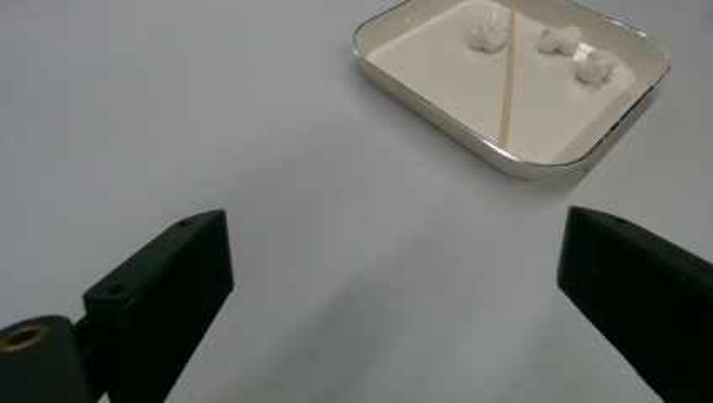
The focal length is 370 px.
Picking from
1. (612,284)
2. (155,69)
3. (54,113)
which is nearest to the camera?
(612,284)

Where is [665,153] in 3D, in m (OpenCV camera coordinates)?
(0.167, -0.026, 0.196)

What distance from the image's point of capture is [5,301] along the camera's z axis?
14.6 centimetres

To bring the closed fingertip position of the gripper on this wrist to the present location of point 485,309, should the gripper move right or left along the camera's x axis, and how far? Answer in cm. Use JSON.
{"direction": "right", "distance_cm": 4.2}

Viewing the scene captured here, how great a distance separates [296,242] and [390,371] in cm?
6.6

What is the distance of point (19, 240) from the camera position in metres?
0.16

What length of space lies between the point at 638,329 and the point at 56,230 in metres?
0.21

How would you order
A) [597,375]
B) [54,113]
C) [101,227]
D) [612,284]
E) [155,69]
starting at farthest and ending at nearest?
[155,69], [54,113], [101,227], [597,375], [612,284]

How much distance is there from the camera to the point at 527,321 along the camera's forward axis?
14.5cm

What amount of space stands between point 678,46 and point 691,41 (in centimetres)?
1.4

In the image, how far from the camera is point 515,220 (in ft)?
0.56

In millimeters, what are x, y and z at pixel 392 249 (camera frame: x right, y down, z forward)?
(16, 21, 162)

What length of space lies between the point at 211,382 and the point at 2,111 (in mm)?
204

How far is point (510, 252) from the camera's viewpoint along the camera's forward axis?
162mm

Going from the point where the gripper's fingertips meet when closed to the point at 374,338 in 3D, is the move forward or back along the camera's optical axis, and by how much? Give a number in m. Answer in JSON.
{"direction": "forward", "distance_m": 0.027}

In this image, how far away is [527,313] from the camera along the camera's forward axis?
0.15 m

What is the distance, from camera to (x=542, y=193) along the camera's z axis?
180 mm

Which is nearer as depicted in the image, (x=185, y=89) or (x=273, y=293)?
(x=273, y=293)

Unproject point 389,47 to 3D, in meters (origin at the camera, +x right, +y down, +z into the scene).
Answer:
(0.022, -0.102, 0.242)

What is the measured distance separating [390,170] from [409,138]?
2.5 cm

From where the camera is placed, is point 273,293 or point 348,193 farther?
point 348,193

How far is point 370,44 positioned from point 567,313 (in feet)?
0.61

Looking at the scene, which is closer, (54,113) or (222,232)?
(222,232)

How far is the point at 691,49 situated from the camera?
0.25 metres

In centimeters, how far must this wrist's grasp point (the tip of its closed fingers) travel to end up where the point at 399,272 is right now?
4.9

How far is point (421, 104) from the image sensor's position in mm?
193

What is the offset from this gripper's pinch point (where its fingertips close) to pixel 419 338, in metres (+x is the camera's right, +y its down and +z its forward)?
(0.015, 0.045, 0.027)
